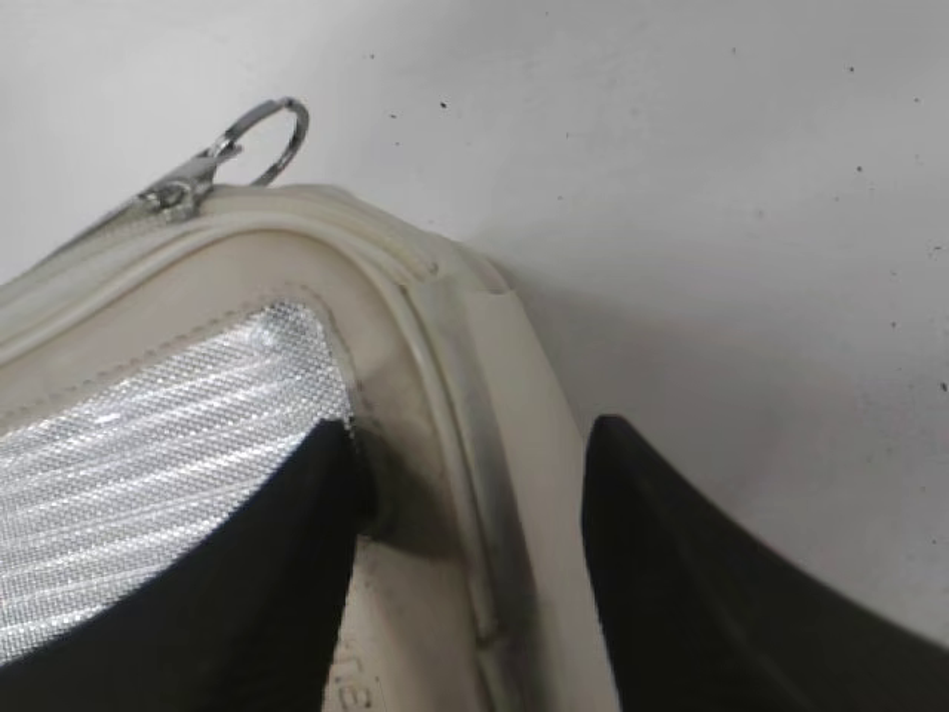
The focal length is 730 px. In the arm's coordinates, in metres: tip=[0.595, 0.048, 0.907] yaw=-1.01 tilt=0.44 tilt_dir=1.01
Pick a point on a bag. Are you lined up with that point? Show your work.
Bag: pixel (229, 352)
Spot straight below the gripper: (470, 481)
Gap right in the image ≈ -0.040 m
Gap up in the image ≈ 0.021 m
Image right, in the arm's axes = (cos(yaw), sin(yaw)) = (cos(-1.01), sin(-1.01)) = (0.532, -0.847)
Image up, in the arm's axes = (-sin(yaw), cos(yaw)) = (0.847, 0.532)
Move = gap right · image right + gap up · image up = -0.040 · (0.532, -0.847) + 0.021 · (0.847, 0.532) = (-0.003, 0.045) m
New position = tip + move = (0.595, 0.048) + (-0.003, 0.045) = (0.592, 0.093) m
Length of the move = √((-0.003)² + 0.045²) = 0.045 m
Lined up (within 0.02 m)? 0.045 ≥ 0.02, so no
